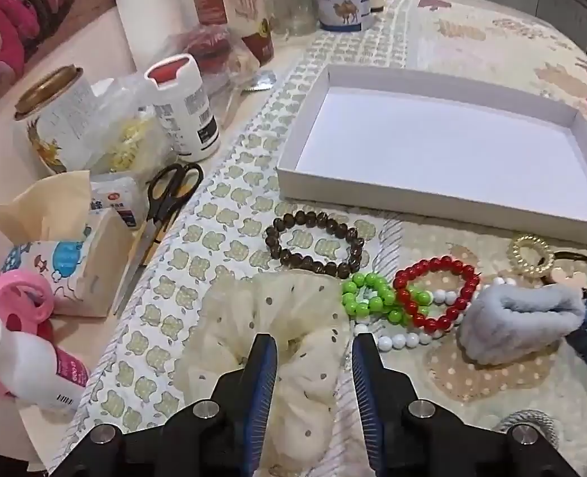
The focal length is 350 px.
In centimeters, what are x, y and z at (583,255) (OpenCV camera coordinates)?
(24.6, 1.1, 21.8)

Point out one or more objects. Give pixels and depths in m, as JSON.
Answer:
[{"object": "cream dotted fabric scrunchie", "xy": [286, 356], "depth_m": 0.197}, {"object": "shallow white cardboard tray", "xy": [445, 209], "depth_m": 0.252}]

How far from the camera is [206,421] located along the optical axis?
2.84 inches

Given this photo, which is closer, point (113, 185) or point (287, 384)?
point (287, 384)

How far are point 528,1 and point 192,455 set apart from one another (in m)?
3.72

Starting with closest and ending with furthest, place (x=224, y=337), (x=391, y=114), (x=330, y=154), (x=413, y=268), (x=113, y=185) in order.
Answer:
(x=224, y=337) < (x=413, y=268) < (x=113, y=185) < (x=330, y=154) < (x=391, y=114)

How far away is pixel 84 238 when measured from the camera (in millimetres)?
244

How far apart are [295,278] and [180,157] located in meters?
0.21

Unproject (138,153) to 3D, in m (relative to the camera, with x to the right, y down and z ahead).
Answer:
(-0.159, -0.088, 0.322)

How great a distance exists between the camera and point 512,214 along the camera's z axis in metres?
0.23

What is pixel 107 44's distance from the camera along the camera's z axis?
35.7 cm

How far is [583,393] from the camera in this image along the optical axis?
0.524ft

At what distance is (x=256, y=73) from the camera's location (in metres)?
0.47

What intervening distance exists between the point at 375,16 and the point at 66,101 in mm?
607

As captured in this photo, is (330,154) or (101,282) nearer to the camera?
(101,282)

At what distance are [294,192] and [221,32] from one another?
25.8 cm

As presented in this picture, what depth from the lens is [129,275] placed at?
0.27 meters

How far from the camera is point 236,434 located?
0.07 m
